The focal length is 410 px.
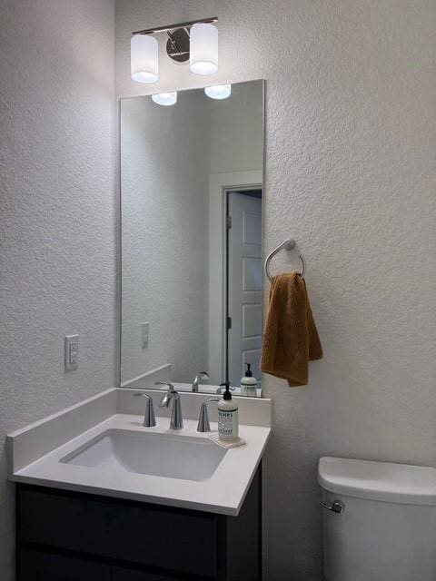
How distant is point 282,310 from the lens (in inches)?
55.9

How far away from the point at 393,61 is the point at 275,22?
0.45 metres

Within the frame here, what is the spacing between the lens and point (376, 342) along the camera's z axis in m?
1.43

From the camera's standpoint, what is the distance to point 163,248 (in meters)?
1.67

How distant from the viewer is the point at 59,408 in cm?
134

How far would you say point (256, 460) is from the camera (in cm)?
123

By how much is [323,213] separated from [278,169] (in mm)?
236

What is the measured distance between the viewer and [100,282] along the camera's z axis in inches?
61.7

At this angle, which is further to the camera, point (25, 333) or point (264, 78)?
point (264, 78)

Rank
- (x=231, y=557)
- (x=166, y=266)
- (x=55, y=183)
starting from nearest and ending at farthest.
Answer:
(x=231, y=557) < (x=55, y=183) < (x=166, y=266)

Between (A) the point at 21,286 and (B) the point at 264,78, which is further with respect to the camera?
(B) the point at 264,78

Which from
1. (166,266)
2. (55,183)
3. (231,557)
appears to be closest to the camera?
(231,557)

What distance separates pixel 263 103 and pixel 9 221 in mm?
974

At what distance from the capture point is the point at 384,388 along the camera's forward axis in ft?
4.67

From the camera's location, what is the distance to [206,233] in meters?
1.60

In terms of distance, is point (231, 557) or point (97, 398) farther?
point (97, 398)

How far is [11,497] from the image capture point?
117cm

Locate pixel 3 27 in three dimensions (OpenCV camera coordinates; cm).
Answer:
(-57, -70, 110)

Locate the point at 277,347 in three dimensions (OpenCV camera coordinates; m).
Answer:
(0.20, 0.19, 1.42)

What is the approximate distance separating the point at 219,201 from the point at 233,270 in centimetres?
27

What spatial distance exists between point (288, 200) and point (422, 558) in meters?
1.21

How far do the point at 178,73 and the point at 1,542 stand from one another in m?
1.68

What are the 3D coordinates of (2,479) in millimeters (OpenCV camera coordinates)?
(-588, 516, 1129)
